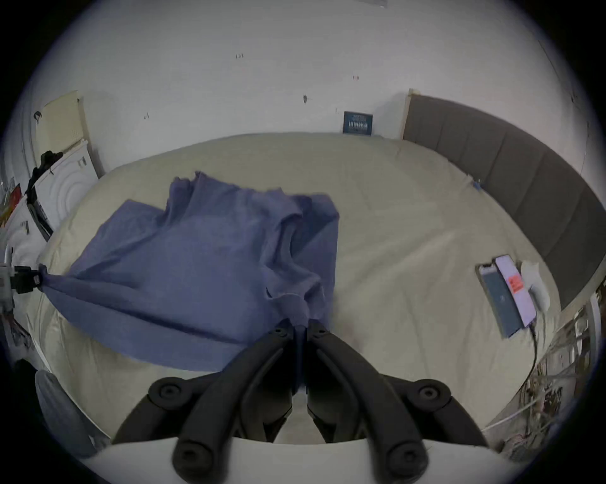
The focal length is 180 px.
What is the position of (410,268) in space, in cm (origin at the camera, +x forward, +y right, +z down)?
(21.9, 15.0, 3.6)

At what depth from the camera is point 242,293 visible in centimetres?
16.8

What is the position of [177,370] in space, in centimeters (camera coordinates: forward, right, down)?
(12.0, -12.5, 12.8)

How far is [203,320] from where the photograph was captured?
15.2 cm

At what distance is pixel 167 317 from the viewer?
0.150 m

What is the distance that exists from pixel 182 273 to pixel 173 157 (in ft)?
2.471

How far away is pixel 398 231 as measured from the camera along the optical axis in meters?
0.267

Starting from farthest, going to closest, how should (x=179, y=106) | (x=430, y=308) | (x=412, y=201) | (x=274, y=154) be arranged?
1. (x=179, y=106)
2. (x=274, y=154)
3. (x=412, y=201)
4. (x=430, y=308)

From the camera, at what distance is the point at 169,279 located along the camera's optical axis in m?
0.178

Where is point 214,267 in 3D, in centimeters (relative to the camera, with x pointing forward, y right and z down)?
(18.6, -10.0, 2.8)

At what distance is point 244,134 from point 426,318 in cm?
107.2

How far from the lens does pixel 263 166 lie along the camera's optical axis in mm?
434

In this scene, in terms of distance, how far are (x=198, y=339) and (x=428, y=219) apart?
1.316 feet

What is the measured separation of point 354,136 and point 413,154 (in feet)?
1.074

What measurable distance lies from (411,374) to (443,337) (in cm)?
6.5

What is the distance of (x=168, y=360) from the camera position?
0.122 metres

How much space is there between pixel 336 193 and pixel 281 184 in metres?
0.116

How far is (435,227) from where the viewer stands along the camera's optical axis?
0.275 metres

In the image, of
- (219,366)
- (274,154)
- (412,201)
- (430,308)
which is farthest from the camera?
(274,154)

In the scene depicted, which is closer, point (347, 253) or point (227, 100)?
point (347, 253)

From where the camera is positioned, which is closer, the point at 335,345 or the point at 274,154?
the point at 335,345

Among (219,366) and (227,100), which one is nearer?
(219,366)

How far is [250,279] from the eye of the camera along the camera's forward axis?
0.575ft
